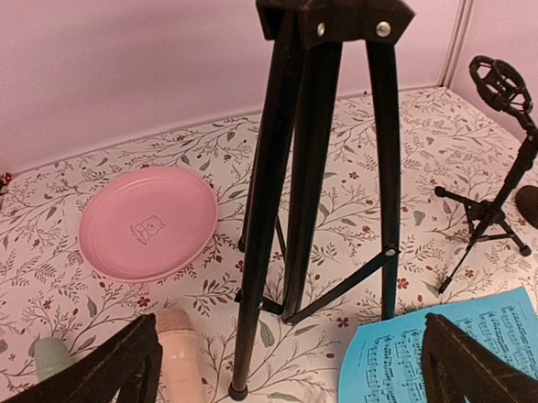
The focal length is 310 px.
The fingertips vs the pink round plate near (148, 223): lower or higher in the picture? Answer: Lower.
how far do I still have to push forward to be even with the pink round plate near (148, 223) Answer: 26.8 cm.
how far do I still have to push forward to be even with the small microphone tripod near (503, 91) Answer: 25.8 cm.
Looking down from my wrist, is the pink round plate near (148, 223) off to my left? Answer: Yes.
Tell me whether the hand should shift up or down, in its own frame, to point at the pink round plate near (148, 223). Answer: Down.
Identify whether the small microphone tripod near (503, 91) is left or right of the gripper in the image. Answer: Right.
